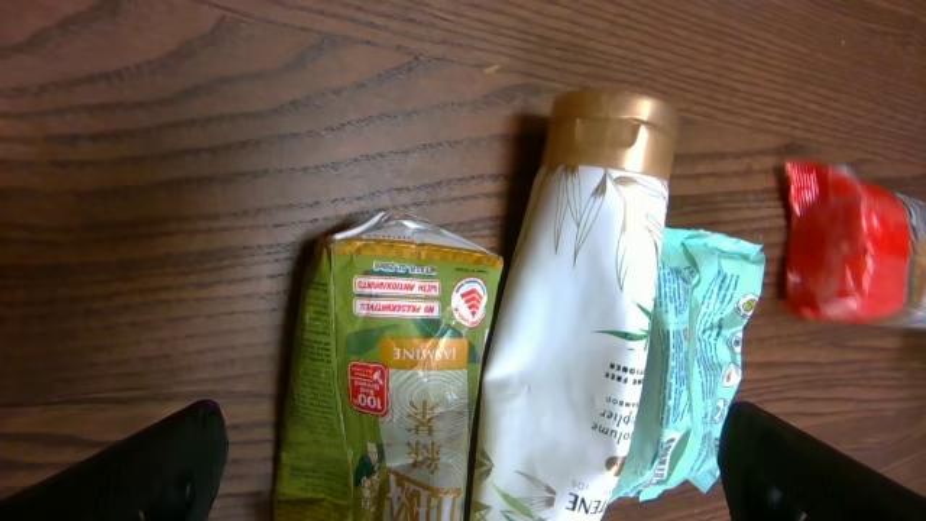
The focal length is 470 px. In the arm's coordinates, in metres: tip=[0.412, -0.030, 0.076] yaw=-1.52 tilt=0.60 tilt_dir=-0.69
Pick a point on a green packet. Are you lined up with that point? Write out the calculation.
Green packet: at (402, 280)
Going straight down, the gripper lands at: (403, 378)
Gap right in the image ≈ 0.000 m
Gap up in the image ≈ 0.027 m
Image right, in the arm's axes = (cos(yaw), sin(yaw)) = (cos(-1.52), sin(-1.52)) = (0.051, -0.999)
Image up, in the arm's axes = (-sin(yaw), cos(yaw)) = (0.999, 0.051)
Move = gap right × image right + gap up × image up = 0.000 × (0.051, -0.999) + 0.027 × (0.999, 0.051) = (0.027, 0.001) m
Goal = tip + move = (0.412, -0.030) + (0.027, 0.001) = (0.439, -0.029) m
Length of the move = √(0.027² + 0.001²) = 0.027 m
Lined up (within 0.02 m)? 0.027 ≥ 0.02, so no
